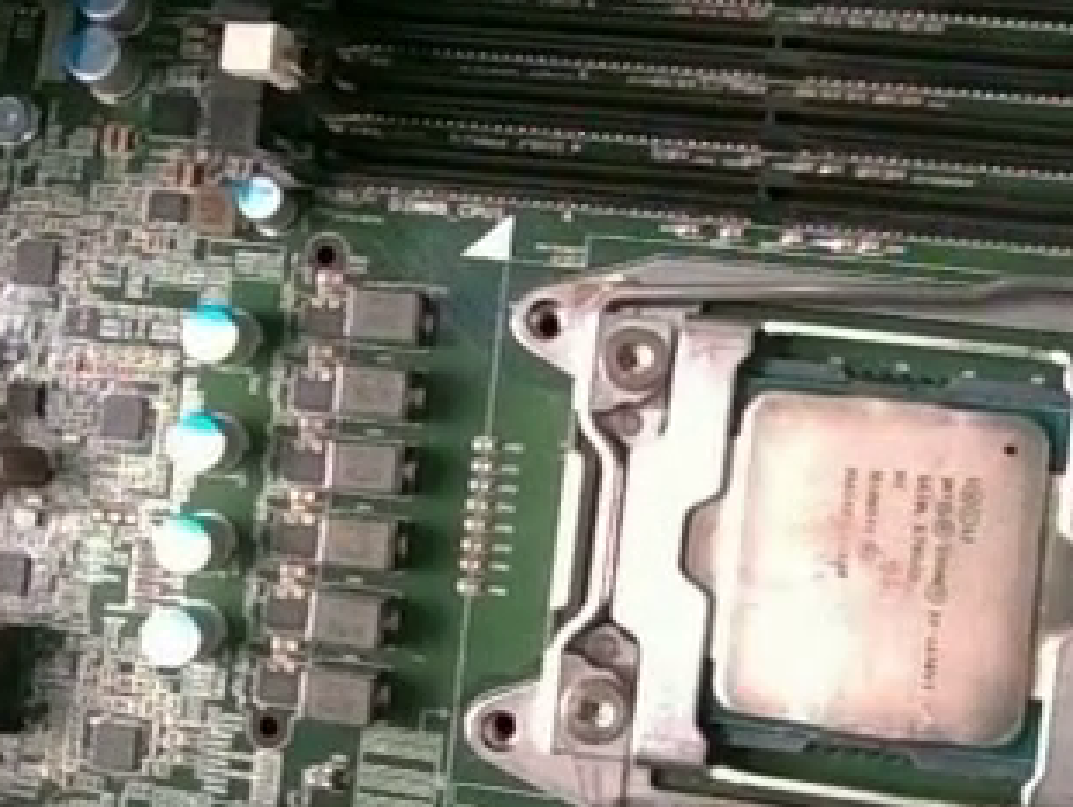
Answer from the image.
Operator: Is the small flat grey-topped cpu too wide to go between the gripper's fingers at their full opening of 6 cm? (yes/no)
Robot: No.
Operator: Which horizontal direction does the small flat grey-topped cpu take toward the closed silver metal cpu cover seen at (603, 542) in this image, right or left?
Robot: left
